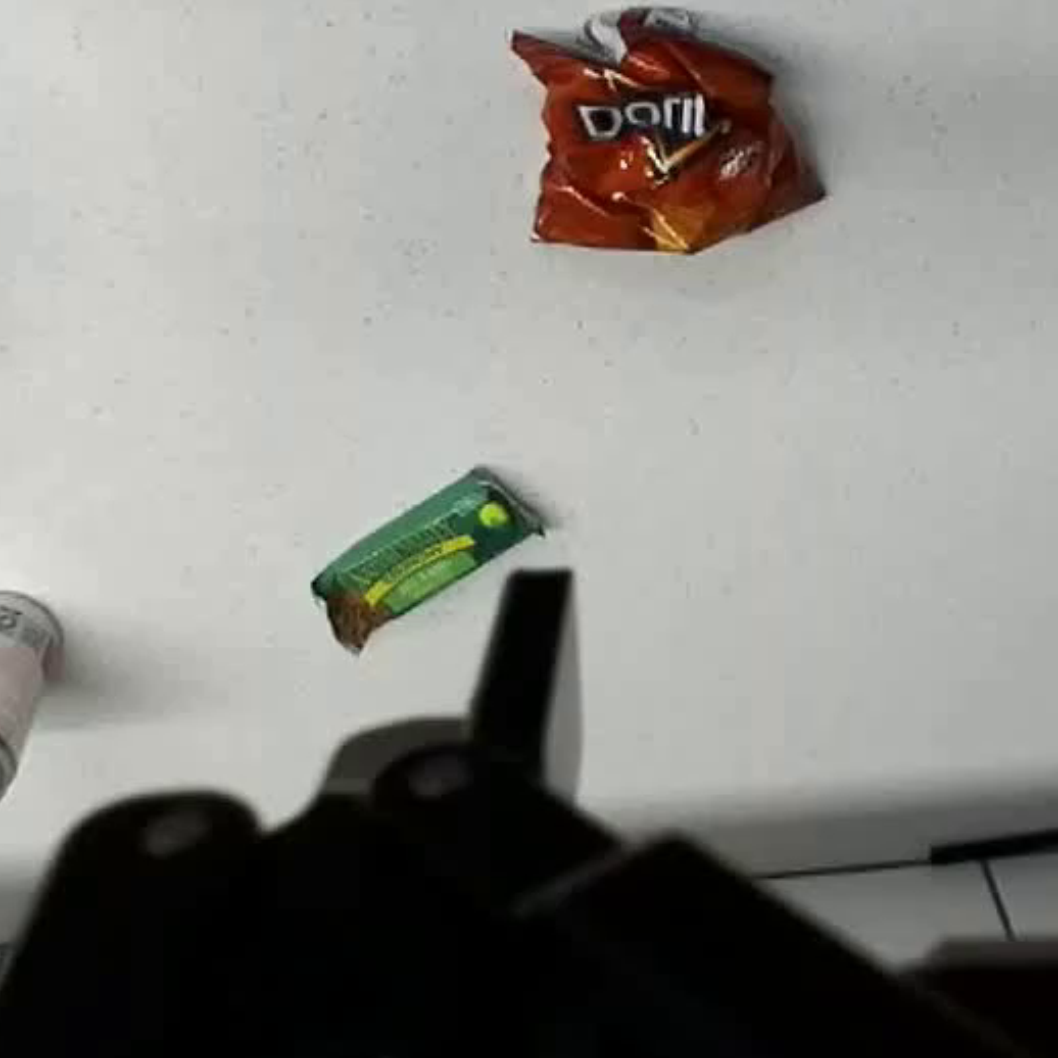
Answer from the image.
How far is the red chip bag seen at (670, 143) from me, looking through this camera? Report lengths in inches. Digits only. 24.3
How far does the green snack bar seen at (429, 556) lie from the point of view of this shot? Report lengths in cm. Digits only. 75.6
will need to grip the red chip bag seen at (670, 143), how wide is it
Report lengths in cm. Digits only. 10.6
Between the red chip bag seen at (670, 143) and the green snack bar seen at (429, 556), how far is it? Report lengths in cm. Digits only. 25.9
